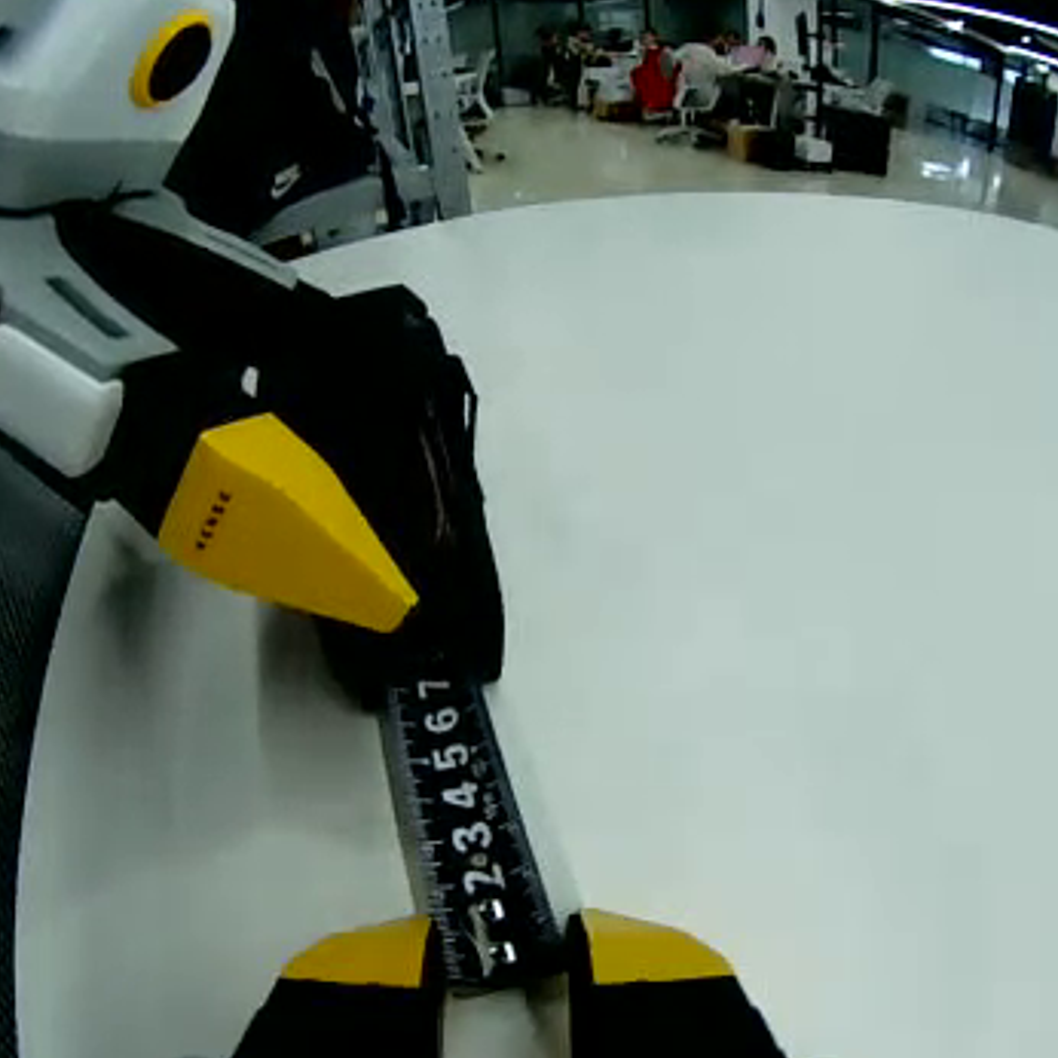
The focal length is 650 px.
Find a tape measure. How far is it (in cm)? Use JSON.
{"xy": [472, 863], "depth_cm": 12.1}
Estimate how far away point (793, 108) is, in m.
3.032
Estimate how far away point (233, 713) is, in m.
0.167
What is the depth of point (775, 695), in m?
0.156
